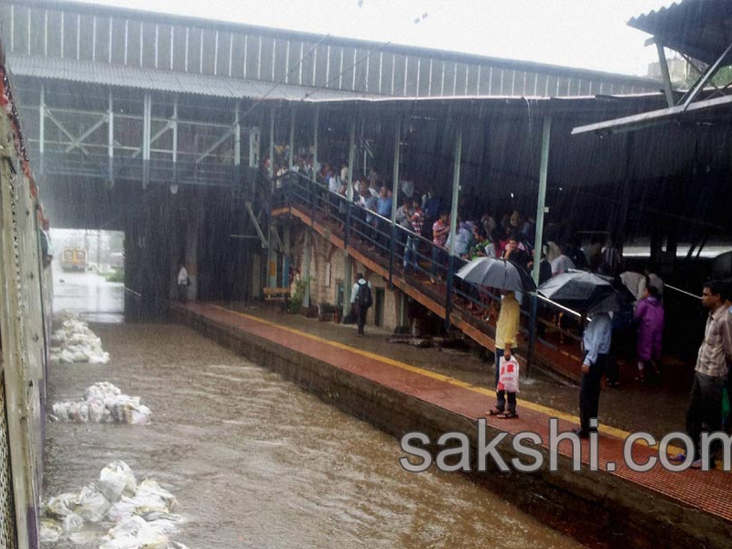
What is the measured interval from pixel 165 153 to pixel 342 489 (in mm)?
17709

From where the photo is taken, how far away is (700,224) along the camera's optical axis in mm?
13117

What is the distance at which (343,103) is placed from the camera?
50.3ft

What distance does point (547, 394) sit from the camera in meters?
9.64

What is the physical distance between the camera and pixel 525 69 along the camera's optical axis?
3202 centimetres

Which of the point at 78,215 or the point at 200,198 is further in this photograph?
the point at 78,215

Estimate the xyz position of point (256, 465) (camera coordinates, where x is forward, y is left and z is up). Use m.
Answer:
(8.25, 1.30, -2.26)

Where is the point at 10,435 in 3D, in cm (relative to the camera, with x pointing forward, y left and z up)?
(333, 172, -78)

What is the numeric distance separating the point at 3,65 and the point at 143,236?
26.5 metres

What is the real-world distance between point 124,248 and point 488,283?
27707 mm

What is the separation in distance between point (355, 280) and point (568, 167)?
563 cm

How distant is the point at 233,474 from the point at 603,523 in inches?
155

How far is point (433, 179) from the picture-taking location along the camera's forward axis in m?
19.1

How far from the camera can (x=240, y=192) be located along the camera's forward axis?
2230 centimetres

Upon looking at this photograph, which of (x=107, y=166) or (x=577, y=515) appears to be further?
(x=107, y=166)

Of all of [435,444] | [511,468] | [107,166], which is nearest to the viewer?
[511,468]

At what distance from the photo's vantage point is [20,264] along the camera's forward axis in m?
4.75

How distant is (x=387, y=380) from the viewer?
10.3 meters

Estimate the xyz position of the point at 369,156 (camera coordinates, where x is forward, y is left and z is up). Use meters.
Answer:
(21.05, -0.09, 3.54)

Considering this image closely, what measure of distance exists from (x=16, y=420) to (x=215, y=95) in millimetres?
18776

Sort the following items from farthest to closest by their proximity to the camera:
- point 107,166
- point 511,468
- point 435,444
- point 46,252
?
point 107,166, point 46,252, point 435,444, point 511,468

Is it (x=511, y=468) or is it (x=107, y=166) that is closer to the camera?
(x=511, y=468)

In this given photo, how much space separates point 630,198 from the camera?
1451 cm
